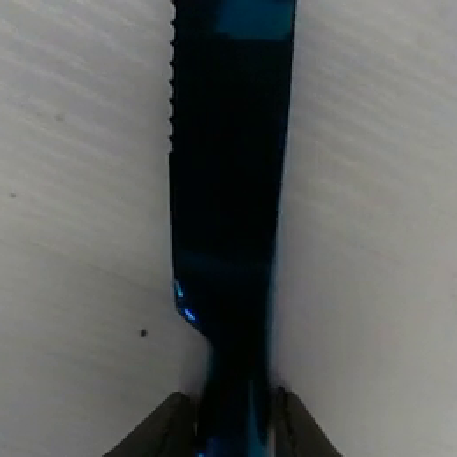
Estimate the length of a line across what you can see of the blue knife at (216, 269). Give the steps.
Physical size ≈ 1.8 cm
Endpoints: (173, 267), (272, 273)
Size in pixels = sqrt((272 - 173)^2 + (273 - 267)^2) = 99 px
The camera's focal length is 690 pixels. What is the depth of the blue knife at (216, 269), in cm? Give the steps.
Depth = focal length * physical size / size in pixels = 690 * 1.8 / 99 = 12.5 cm
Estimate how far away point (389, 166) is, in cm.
12.1
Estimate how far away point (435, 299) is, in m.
0.135
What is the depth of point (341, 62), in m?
0.112
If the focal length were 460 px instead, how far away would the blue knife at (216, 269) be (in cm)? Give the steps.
Depth = focal length * physical size / size in pixels = 460 * 1.8 / 99 = 8.4 cm
